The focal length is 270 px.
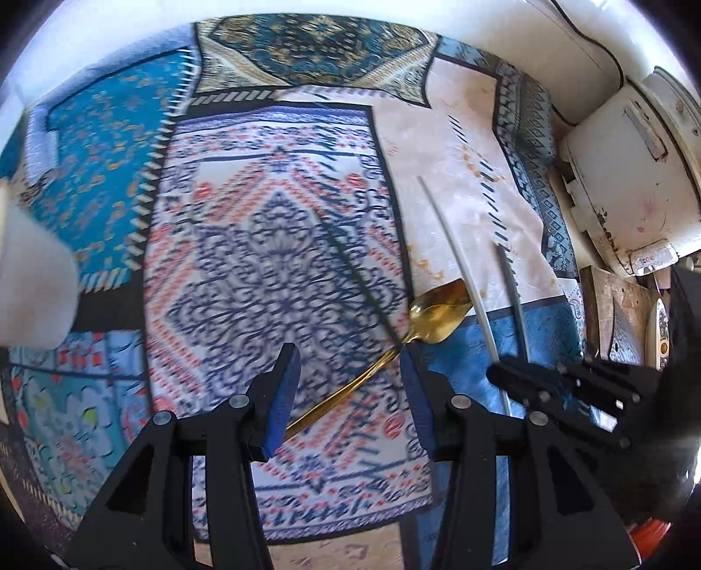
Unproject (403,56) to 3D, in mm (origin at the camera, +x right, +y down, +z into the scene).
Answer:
(55, -237, 206)

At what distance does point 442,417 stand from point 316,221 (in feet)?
0.449

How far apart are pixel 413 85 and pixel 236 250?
0.842 ft

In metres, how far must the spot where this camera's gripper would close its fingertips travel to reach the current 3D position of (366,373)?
0.032

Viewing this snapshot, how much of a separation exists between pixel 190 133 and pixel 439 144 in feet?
0.713

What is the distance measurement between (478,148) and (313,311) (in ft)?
0.783

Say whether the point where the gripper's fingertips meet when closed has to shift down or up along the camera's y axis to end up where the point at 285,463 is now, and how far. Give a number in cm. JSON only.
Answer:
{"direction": "down", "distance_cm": 7.1}

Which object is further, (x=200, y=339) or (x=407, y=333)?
(x=407, y=333)

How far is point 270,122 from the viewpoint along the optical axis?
181mm

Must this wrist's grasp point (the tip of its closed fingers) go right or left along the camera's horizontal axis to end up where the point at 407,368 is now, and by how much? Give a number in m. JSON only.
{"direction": "right", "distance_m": 0.023}

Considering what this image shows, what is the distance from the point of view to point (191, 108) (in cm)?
17.0

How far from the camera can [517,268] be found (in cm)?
20.6

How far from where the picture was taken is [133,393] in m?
0.114

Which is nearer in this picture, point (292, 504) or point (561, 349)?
point (292, 504)

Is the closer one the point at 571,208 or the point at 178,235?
the point at 178,235

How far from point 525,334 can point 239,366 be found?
0.215 m

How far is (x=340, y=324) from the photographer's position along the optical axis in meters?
0.158

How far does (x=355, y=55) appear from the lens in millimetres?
202

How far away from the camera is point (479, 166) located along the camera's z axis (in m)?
0.212

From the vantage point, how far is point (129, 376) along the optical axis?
0.116m

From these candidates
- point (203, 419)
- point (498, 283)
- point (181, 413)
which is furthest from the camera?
point (498, 283)

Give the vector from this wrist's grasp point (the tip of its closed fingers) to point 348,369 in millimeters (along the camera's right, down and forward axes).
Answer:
(-1, 16, 22)

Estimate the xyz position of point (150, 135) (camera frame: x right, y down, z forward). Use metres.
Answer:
(-0.170, -0.125, 0.155)

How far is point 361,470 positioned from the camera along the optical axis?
13.7 centimetres

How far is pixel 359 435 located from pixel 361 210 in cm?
14.5

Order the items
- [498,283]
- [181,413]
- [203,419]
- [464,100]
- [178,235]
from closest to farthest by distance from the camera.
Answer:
[203,419], [181,413], [178,235], [498,283], [464,100]

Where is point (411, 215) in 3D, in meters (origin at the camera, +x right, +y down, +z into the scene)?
(0.043, -0.048, 0.187)
